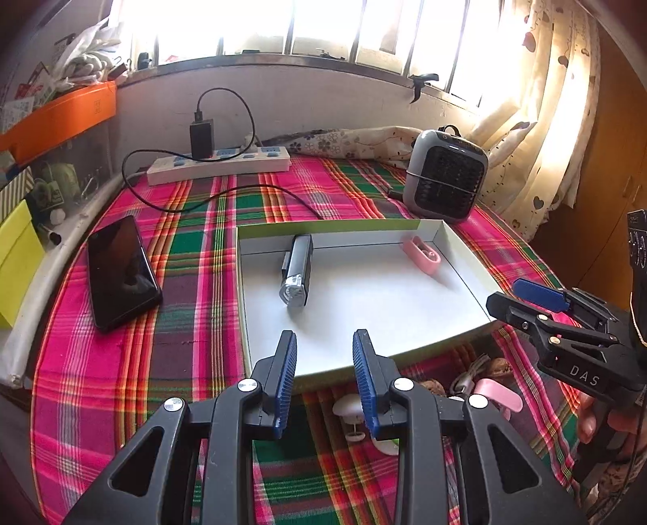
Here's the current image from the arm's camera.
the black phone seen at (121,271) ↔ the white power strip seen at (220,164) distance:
0.248 m
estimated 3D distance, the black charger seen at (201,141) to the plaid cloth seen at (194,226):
0.186 m
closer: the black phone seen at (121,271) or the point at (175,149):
the black phone seen at (121,271)
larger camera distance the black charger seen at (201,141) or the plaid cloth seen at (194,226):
the black charger
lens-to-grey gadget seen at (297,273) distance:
0.193 m
